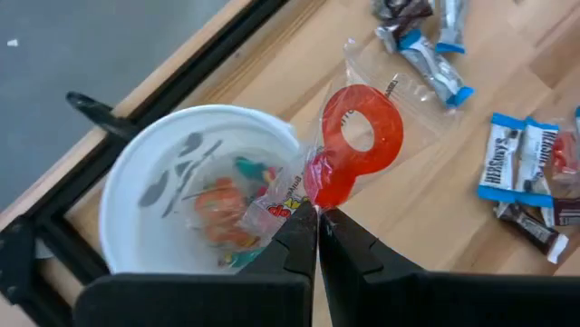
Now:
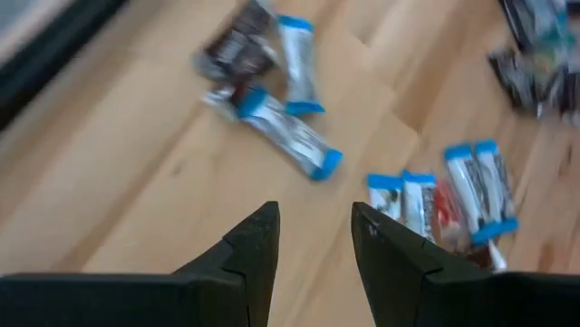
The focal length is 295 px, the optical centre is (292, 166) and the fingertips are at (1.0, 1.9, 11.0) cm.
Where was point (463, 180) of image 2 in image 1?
out of view
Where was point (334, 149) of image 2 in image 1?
[467, 85]
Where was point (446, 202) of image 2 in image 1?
[566, 150]
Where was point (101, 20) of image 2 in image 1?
out of view
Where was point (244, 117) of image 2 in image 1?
[401, 49]
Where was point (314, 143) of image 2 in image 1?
[452, 77]
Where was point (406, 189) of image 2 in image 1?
[527, 130]
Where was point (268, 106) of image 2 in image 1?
[421, 43]
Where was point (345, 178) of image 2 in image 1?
[472, 110]
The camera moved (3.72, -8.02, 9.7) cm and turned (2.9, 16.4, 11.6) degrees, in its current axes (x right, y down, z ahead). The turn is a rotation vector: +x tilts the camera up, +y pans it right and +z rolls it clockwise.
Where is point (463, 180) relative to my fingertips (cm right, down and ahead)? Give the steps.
In image 1: out of view, so can't triangulate
Depth: about 28.3 cm
Right of the camera: about 16.7 cm
Down from the camera: about 1.4 cm
Offset = (right, down, depth) - fingertips = (16.7, 1.4, 28.3) - (1.0, 1.9, 11.0) = (15.7, -0.5, 17.3) cm
If I closed now, would that point be between the fingertips? no
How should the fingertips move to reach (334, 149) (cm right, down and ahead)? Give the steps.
In image 1: (467, 85)
Lens distortion: small
Without the rotation = (467, 85) rotated by (-2.9, -16.4, -11.6) degrees = (351, 87)
Disparity in y = 87 - 149 = -62 px
Pixels from centre = 87 - 166 = -79 px
Depth = (focal length * move down - pixels from centre * move ahead) / disparity = (295 * (-8.02) - (-79) * 9.7) / (-62) = (-2365.9 - (-766.3)) / (-62) = -1599.6 / (-62) = 25.8 cm
Right of the camera = (x - centre x) * depth / focal length = (334 - 292) * 25.8 / 295 = 3.7 cm
Down from the camera = (y - centre y) * depth / focal length = (149 - 166) * 25.8 / 295 = -1.5 cm
Offset = (right, down, depth) - fingertips = (3.7, -1.5, 25.8) - (1.0, 1.9, 11.0) = (2.7, -3.4, 14.8) cm
If I closed now, would that point be between the fingertips? no
